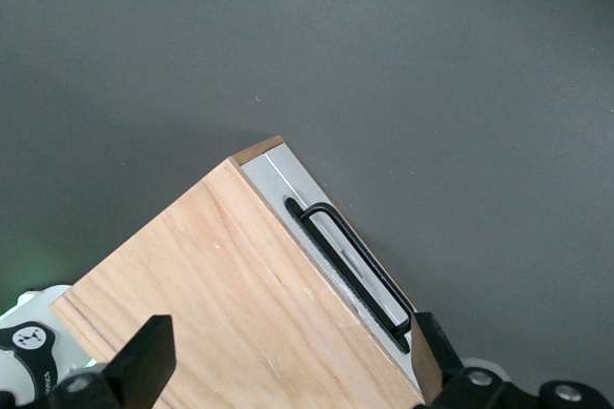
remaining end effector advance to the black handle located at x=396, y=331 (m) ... 0.253
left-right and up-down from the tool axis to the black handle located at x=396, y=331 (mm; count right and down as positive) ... [+91, +113]
